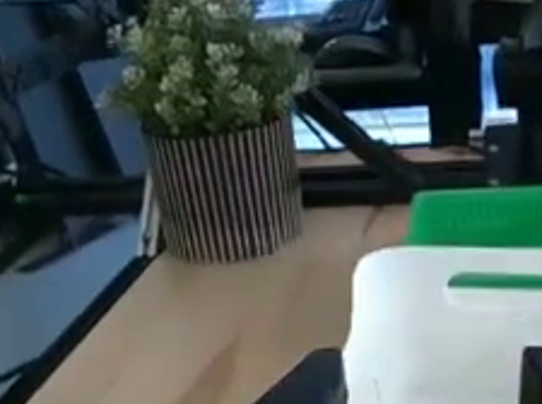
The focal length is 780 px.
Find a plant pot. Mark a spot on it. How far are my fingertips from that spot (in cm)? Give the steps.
Where the fingertips would meet: at (438, 380), depth ≈ 10.9 cm
Plant pot: at (225, 193), depth ≈ 66.8 cm
Forward = object depth − fingertip depth = 66.8 − 10.9 = 55.9 cm
Right of the fingertips ≈ -12.9 cm
Down from the fingertips ≈ -6.5 cm
Distance = √(forward² + right² + down²) = √(55.9² + (-12.9)² + (-6.5)²) = 57.7 cm
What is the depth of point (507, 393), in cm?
40.1
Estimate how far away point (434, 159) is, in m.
0.84
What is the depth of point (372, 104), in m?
1.09
